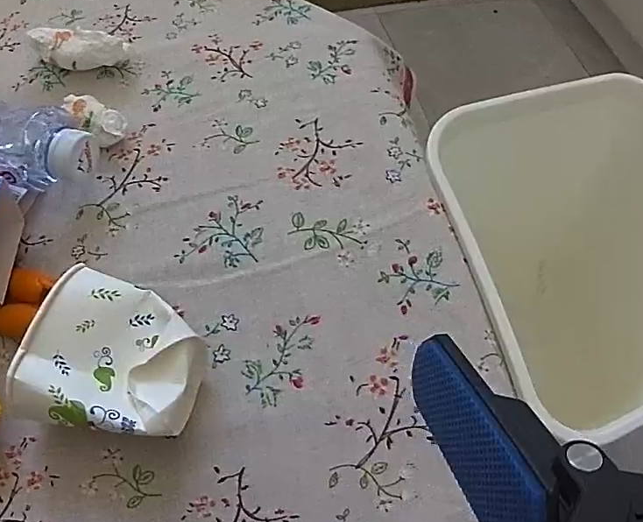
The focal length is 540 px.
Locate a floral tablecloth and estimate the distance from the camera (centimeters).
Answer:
[254,502], 23.6 centimeters

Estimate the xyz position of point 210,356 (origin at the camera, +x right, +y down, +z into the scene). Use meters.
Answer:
(-0.055, 0.050, 0.271)

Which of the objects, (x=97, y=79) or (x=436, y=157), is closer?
(x=436, y=157)

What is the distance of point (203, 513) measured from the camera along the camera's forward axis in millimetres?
232

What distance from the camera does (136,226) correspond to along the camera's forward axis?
11.98 inches

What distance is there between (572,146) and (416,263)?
0.210 metres

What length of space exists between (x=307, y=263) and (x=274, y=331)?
42 millimetres

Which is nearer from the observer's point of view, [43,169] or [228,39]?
[43,169]

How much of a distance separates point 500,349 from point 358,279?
0.085 metres

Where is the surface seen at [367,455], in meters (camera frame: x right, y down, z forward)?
(0.025, 0.092, 0.246)

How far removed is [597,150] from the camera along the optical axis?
15.99 inches

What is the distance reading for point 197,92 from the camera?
1.162 ft

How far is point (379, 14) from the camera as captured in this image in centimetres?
77.8

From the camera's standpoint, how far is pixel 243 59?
0.371 m

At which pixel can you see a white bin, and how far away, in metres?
[596,248], 0.477 metres

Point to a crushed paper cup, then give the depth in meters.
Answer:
(108, 359), 0.241 meters

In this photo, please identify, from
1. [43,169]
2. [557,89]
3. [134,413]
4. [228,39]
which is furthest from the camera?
[228,39]

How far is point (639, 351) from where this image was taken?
1.442 feet

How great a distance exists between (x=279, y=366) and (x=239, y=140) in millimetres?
147

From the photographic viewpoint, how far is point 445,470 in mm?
241
